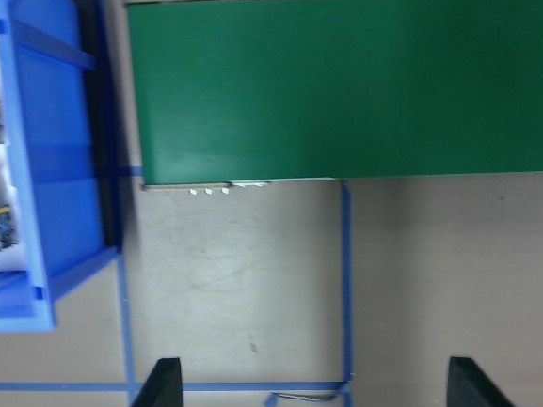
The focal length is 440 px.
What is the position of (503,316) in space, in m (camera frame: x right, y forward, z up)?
(0.249, 0.460, -0.122)

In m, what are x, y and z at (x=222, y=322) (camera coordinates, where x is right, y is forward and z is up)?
(-0.053, 0.474, -0.130)

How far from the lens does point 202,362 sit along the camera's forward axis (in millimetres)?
481

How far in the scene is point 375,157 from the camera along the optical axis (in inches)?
14.91

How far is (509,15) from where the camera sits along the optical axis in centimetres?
36.0

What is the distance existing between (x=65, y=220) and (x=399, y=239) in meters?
0.322

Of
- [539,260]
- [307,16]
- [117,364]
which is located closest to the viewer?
[307,16]

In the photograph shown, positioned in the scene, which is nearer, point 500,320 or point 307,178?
point 307,178

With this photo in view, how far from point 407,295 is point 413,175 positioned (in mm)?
150

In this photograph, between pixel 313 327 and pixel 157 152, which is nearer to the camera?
pixel 157 152

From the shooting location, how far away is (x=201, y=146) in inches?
15.13

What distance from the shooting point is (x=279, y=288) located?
0.467 metres

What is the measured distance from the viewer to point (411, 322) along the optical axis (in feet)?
1.527

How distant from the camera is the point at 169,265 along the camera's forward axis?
0.468 m

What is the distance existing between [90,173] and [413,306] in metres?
0.362

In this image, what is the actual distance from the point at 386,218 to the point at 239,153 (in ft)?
0.569

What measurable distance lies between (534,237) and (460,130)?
0.548ft

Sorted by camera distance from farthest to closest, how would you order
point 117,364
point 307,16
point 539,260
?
point 117,364
point 539,260
point 307,16

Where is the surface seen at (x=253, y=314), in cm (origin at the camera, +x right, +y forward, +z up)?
(-1.9, 47.2, -12.0)

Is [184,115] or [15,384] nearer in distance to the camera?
[184,115]

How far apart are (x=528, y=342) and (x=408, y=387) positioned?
0.454 feet

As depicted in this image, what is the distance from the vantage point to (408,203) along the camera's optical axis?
17.69 inches

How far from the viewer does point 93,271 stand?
40.9 centimetres
